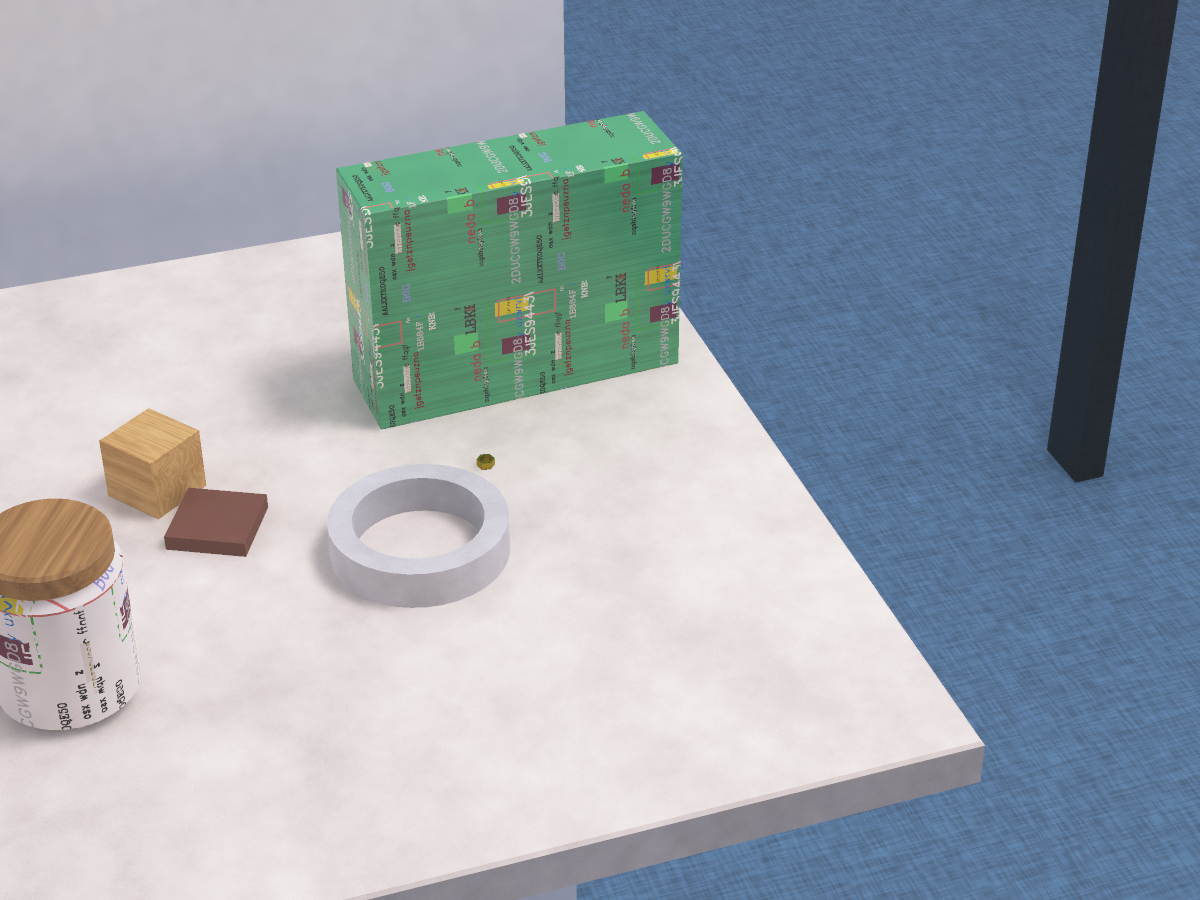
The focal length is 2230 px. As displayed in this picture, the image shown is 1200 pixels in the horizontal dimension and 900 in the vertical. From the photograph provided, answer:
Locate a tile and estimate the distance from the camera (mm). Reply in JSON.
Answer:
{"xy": [216, 522], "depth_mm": 1300}

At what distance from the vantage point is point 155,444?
130.9 cm

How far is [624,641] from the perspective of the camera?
122.6 cm

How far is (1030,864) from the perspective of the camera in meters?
2.346

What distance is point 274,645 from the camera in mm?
1225

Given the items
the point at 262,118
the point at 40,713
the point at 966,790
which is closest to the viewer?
the point at 40,713

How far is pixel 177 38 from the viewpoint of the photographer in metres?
1.587

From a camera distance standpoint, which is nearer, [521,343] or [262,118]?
[521,343]

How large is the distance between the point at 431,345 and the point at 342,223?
92 millimetres

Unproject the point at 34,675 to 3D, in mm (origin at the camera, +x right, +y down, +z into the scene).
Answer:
(-289, 115, 1141)

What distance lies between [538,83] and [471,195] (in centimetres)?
40.3

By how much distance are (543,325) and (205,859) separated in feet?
1.436

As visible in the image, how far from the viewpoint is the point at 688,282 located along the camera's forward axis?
3.300m

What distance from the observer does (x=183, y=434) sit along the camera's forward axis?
1.317 meters

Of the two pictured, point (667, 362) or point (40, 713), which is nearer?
point (40, 713)

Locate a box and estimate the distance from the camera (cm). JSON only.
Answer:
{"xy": [511, 266], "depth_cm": 136.0}

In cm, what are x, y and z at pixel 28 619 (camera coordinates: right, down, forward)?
(-28.6, 8.5, 111.8)

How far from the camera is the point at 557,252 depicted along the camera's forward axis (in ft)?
4.484
